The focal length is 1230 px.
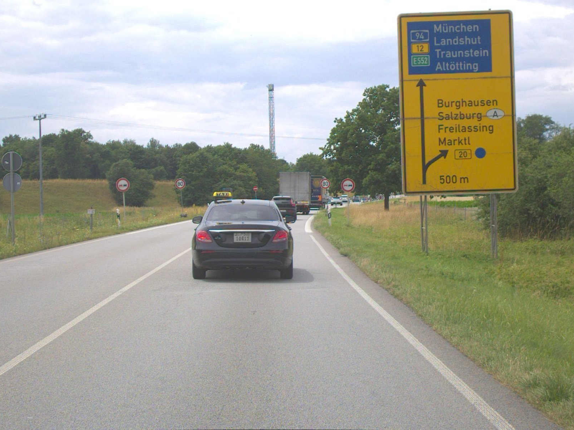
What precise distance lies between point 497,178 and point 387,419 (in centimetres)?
2444

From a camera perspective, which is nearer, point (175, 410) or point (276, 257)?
point (175, 410)

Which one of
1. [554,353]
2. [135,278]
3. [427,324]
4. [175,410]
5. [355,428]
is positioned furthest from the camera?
[135,278]

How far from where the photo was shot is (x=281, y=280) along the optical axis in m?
22.6

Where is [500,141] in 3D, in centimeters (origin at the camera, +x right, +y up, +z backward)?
(557, 190, -3212)

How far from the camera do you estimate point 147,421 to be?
8.32 meters

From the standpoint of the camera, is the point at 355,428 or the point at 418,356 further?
the point at 418,356

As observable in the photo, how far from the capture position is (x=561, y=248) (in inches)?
1373

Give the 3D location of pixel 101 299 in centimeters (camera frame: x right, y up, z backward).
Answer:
(-274, -125, -1815)

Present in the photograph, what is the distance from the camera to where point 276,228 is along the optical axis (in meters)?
20.9

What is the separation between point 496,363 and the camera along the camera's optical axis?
10828 mm

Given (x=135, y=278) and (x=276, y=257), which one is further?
(x=135, y=278)

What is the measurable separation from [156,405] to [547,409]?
280cm

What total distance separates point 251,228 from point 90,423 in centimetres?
1263

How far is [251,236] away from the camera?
20.8 meters

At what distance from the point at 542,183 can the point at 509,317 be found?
85.6 ft

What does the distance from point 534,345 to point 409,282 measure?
8528mm

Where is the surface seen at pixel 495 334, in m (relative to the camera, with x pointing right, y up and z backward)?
(2.17, -1.24, -12.85)

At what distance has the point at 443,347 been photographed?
12601 millimetres

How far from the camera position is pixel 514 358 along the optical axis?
10939 mm

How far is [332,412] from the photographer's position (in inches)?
346

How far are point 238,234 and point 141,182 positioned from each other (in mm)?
46556

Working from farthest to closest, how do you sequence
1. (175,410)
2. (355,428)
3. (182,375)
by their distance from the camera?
1. (182,375)
2. (175,410)
3. (355,428)
